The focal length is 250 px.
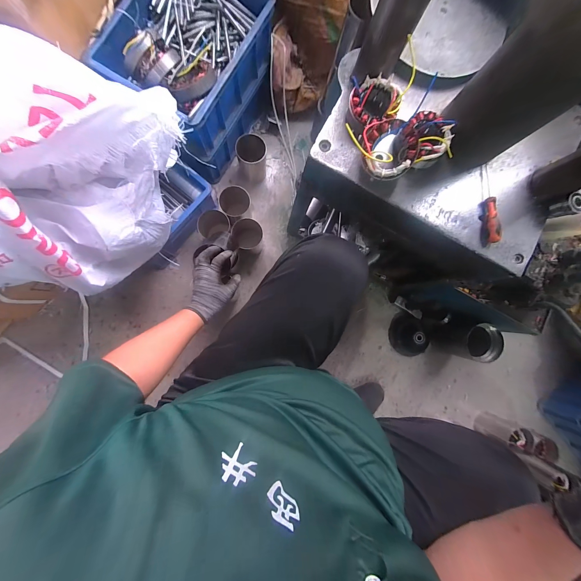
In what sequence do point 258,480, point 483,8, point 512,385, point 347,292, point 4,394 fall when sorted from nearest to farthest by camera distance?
point 258,480
point 347,292
point 483,8
point 4,394
point 512,385

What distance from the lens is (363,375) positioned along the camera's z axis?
0.903m

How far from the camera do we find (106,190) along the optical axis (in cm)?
53.5

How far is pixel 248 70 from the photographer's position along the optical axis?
0.699 metres

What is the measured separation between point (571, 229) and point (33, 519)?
2.724 ft

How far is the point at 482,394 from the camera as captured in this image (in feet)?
3.130

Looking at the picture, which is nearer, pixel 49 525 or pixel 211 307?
pixel 49 525

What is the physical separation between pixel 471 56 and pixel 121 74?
796 mm

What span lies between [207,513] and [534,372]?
1.301 m

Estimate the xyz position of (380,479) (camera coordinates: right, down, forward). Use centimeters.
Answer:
(11.7, 24.8, 33.0)

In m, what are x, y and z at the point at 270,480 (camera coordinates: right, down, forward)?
(-0.017, 0.155, 0.206)

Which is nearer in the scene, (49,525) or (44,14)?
(49,525)

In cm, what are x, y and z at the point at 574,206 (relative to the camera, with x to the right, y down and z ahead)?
(51.4, -15.3, 45.8)

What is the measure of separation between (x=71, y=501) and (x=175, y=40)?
968 mm

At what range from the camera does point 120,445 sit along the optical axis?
0.586 feet

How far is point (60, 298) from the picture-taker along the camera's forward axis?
80.4 centimetres

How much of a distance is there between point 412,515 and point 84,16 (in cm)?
119.5

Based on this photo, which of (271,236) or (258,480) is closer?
(258,480)

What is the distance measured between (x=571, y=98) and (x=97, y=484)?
63.1 cm

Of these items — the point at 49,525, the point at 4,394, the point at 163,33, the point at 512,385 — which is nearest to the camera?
the point at 49,525

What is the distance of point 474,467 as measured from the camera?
427 millimetres

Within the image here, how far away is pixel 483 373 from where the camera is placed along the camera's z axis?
945 millimetres

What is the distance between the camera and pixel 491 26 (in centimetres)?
48.6
